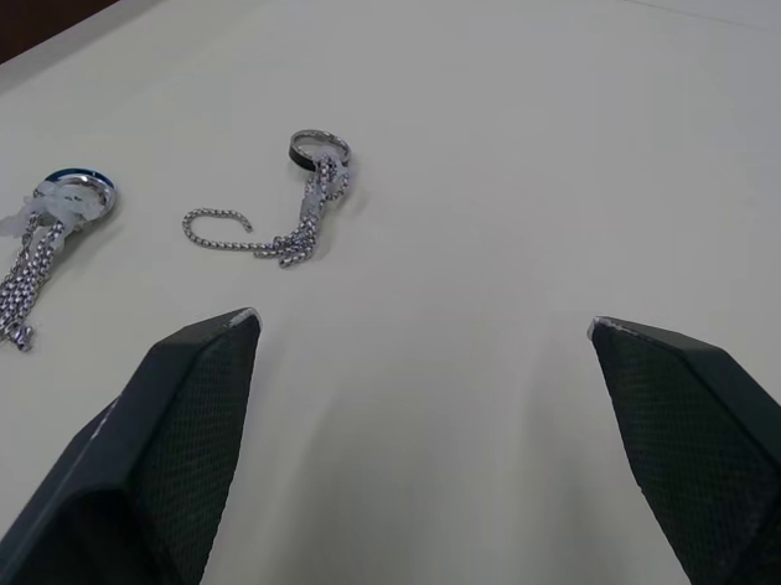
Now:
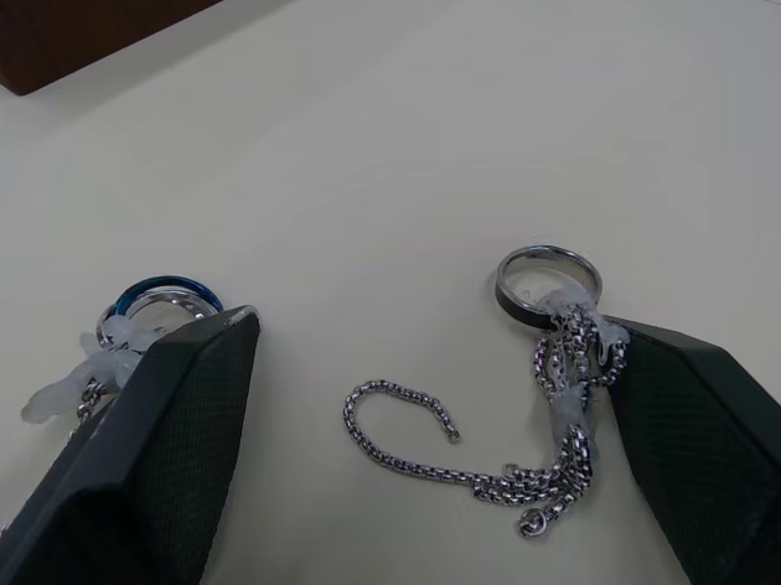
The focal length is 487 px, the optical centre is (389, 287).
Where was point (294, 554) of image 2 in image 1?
[154, 286]
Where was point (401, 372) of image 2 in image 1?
[220, 205]
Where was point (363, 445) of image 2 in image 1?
[195, 238]
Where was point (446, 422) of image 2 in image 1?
[244, 220]
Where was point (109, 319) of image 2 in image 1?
[40, 187]
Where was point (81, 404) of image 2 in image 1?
[28, 226]
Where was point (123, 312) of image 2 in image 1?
[49, 188]
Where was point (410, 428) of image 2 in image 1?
[223, 228]
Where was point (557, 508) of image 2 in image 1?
[300, 250]
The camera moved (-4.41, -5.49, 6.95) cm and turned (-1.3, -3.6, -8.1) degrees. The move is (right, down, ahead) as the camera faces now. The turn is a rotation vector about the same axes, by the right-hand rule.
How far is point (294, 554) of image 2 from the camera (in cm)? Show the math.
In image 1: (154, 286)
Lens distortion: small
With the camera's turn undone = (154, 286) rotated by (1.3, 3.6, 8.1) degrees = (194, 245)
Shift in y = 245 - 554 = -309 px
Pixels from centre = 245 - 287 = -42 px
Depth = (focal length · move down - pixels from centre · move ahead) / shift = (487 · (-5.49) - (-42) · 6.95) / (-309) = (-2673.63 - (-291.9)) / (-309) = -2381.73 / (-309) = 7.7 cm
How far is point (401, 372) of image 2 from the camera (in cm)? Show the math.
In image 1: (220, 205)
Lens distortion: small
With the camera's turn undone = (220, 205) rotated by (1.3, 3.6, 8.1) degrees = (267, 175)
Shift in y = 175 - 372 = -197 px
Pixels from centre = 175 - 287 = -112 px
Depth = (focal length · move down - pixels from centre · move ahead) / shift = (487 · (-5.49) - (-112) · 6.95) / (-197) = (-2673.63 - (-778.4)) / (-197) = -1895.23 / (-197) = 9.6 cm
